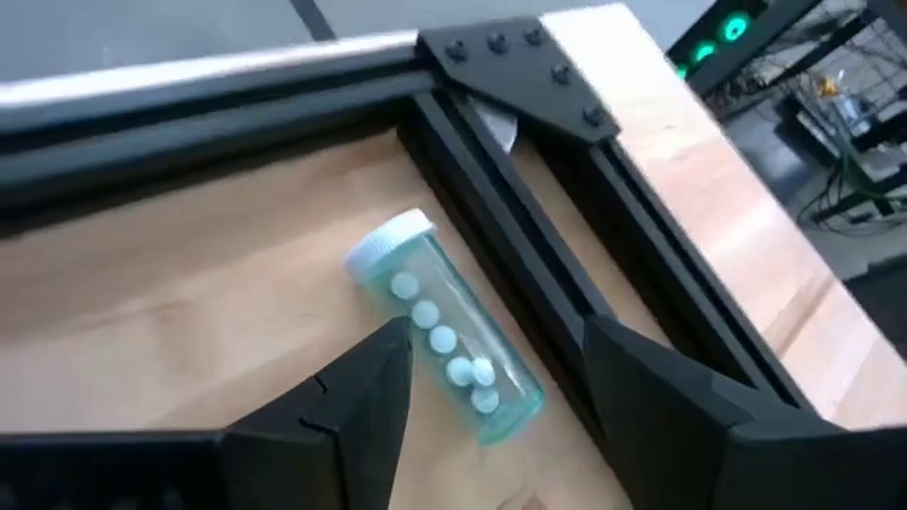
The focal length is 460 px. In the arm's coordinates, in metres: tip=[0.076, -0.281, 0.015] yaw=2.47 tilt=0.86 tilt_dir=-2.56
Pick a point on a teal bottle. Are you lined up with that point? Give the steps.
Teal bottle: pixel (447, 329)
Spot straight below the gripper: (474, 352)
Offset right in the image ≈ -0.008 m
Offset up in the image ≈ 0.007 m
Image right, in the arm's axes = (cos(yaw), sin(yaw)) = (cos(2.47), sin(2.47)) = (-0.783, 0.622)
Image up, in the arm's axes = (-sin(yaw), cos(yaw)) = (-0.622, -0.783)
Move = offset right · image right + offset up · image up = -0.008 · (-0.783, 0.622) + 0.007 · (-0.622, -0.783) = (0.002, -0.010) m
Target = tip + move = (0.076, -0.281) + (0.002, -0.010) = (0.078, -0.291) m
Length of the move = √(0.002² + (-0.010)²) = 0.010 m
Lined up (within 0.02 m)? 0.010 < 0.02, so yes
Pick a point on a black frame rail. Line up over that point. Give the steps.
Black frame rail: pixel (512, 242)
Spot straight below the gripper: (474, 352)
Offset right in the image ≈ 0.010 m
Offset up in the image ≈ 0.034 m
Image right, in the arm's axes = (cos(yaw), sin(yaw)) = (cos(2.47), sin(2.47)) = (-0.783, 0.622)
Image up, in the arm's axes = (-sin(yaw), cos(yaw)) = (-0.622, -0.783)
Move = offset right · image right + offset up · image up = 0.010 · (-0.783, 0.622) + 0.034 · (-0.622, -0.783) = (-0.029, -0.020) m
Target = tip + move = (0.076, -0.281) + (-0.029, -0.020) = (0.047, -0.301) m
Length of the move = √((-0.029)² + (-0.020)²) = 0.035 m
Lined up already (within 0.02 m)? 0.035 ≥ 0.02, so no
